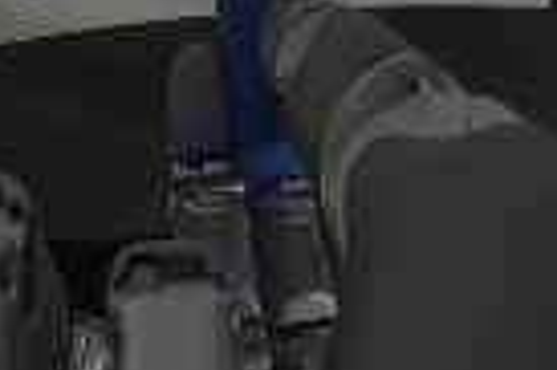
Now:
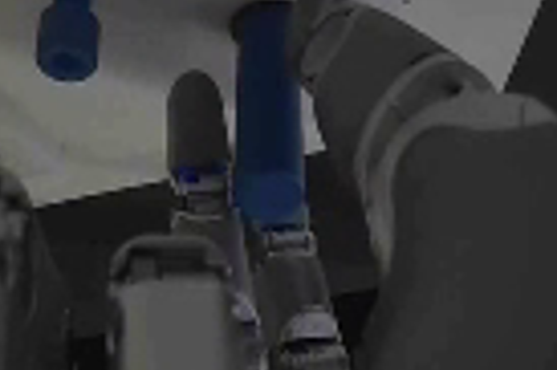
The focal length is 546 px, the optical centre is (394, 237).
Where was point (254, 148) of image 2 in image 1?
moved
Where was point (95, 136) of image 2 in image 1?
out of view
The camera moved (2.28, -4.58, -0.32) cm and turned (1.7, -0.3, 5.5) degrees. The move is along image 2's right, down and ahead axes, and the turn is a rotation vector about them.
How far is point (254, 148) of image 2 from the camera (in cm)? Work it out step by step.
Same point in image 1: it moved, so can't triangulate
Depth by eye ≈ 13.2 cm
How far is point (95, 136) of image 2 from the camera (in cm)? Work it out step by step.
Same point in image 1: out of view, so can't triangulate
Depth by eye ≈ 18.0 cm
